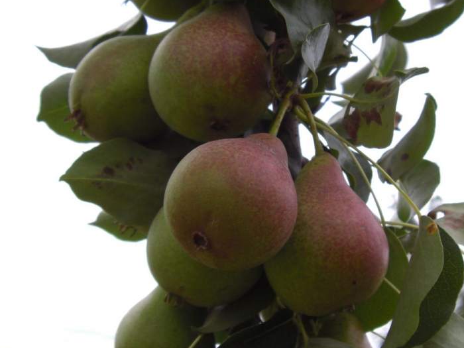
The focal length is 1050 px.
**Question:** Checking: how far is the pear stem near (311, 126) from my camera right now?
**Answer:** 24.2 in

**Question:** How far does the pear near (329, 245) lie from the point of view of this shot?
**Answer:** 22.1 in

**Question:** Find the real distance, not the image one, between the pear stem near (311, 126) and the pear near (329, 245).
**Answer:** 3.3 in

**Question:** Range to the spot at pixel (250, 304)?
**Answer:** 23.8 in

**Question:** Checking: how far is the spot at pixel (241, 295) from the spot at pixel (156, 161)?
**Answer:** 3.9 in

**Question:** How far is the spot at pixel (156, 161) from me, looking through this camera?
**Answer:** 25.1 in

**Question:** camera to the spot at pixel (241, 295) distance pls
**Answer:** 23.9 in

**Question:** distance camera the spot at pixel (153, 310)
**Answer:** 25.0 in

